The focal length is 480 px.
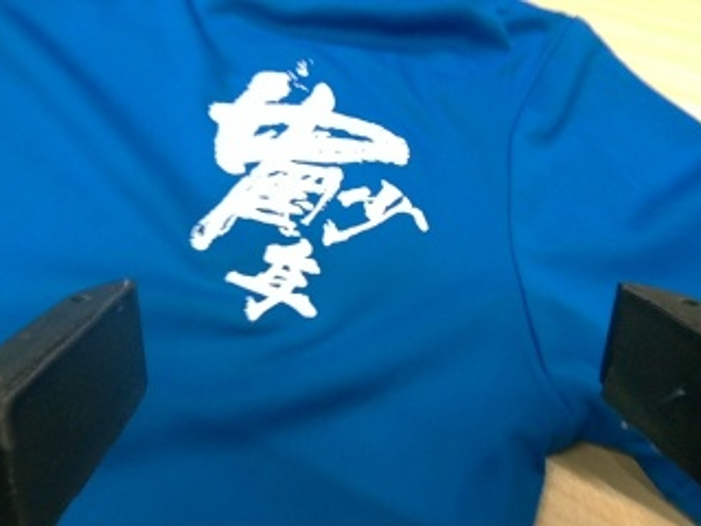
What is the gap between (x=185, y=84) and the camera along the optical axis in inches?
6.30

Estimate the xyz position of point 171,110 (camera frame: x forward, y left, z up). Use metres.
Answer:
(0.154, 0.059, 0.050)

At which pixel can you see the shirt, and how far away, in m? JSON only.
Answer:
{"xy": [29, 143], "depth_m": 0.145}

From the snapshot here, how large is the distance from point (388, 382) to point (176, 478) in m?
0.05

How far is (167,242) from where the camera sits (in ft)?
0.44

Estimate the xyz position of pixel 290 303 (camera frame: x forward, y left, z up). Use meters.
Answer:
(0.126, 0.016, -0.011)

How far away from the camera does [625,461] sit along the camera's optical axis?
0.380 feet

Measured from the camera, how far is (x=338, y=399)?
11.6cm

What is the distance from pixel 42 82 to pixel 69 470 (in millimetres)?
147

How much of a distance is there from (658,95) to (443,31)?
78mm

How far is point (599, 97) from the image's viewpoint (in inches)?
6.59

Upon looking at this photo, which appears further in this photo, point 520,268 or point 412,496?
point 520,268

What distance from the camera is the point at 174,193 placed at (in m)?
0.14

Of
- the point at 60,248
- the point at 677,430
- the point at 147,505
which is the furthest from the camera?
the point at 60,248

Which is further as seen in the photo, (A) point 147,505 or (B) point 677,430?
(A) point 147,505

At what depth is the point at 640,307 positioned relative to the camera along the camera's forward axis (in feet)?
0.26

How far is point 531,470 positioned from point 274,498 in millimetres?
59

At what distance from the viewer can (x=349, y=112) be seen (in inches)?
6.19
